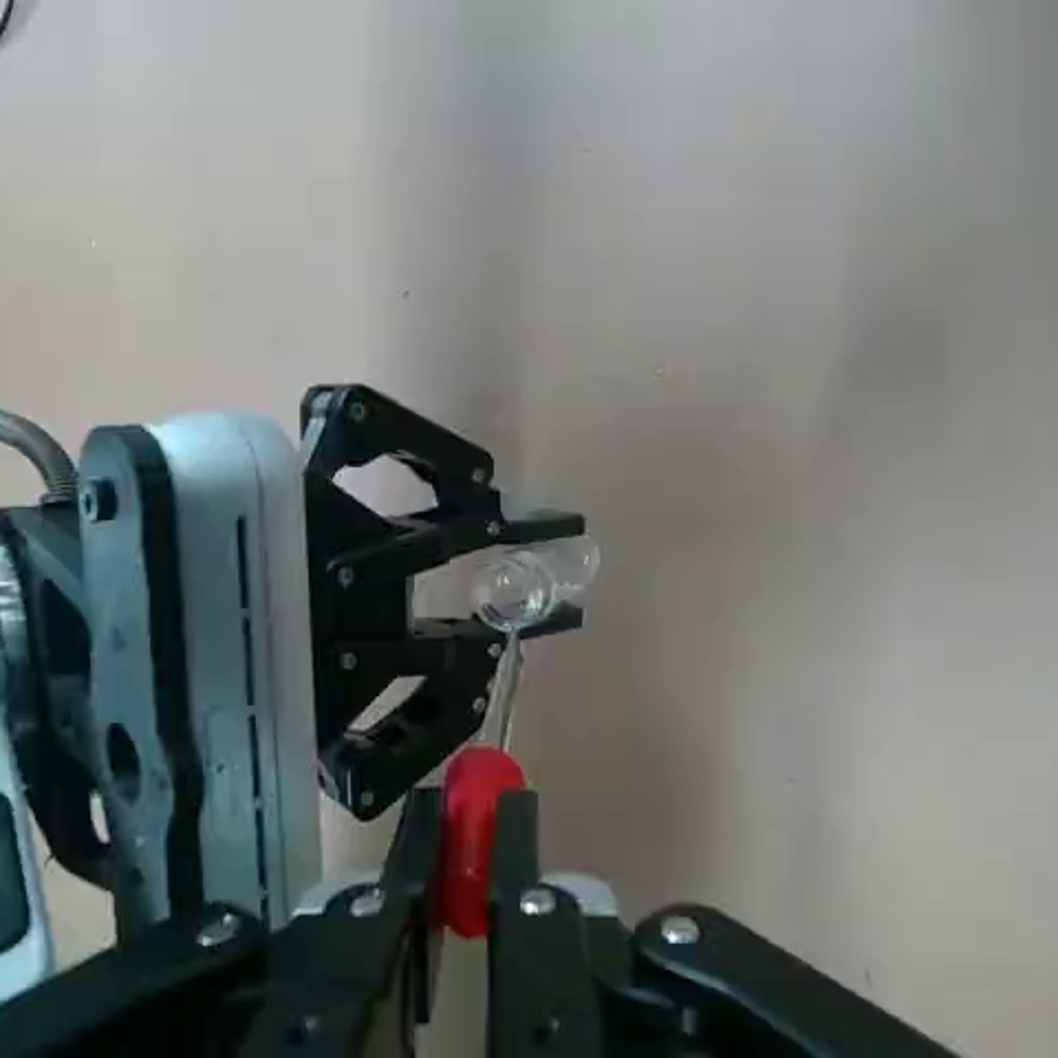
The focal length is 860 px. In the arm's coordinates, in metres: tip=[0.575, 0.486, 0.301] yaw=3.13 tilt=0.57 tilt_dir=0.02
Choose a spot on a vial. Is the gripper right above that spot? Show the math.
Vial: pixel (516, 587)
Spot straight below the gripper: (841, 575)
Offset right in the image ≈ -0.067 m
Offset up in the image ≈ 0.018 m
Image right, in the arm's axes = (cos(yaw), sin(yaw)) = (cos(3.13), sin(3.13)) = (-1.000, 0.012)
Image up, in the arm's axes = (-sin(yaw), cos(yaw)) = (-0.012, -1.000)
Move = offset right * image right + offset up * image up = -0.067 * (-1.000, 0.012) + 0.018 * (-0.012, -1.000) = (0.067, -0.019) m
New position = tip + move = (0.575, 0.486) + (0.067, -0.019) = (0.642, 0.467) m
Distance to move = sqrt(0.067^2 + (-0.019)^2) = 0.070 m
Lined up (within 0.02 m)? 0.070 >= 0.02, so no
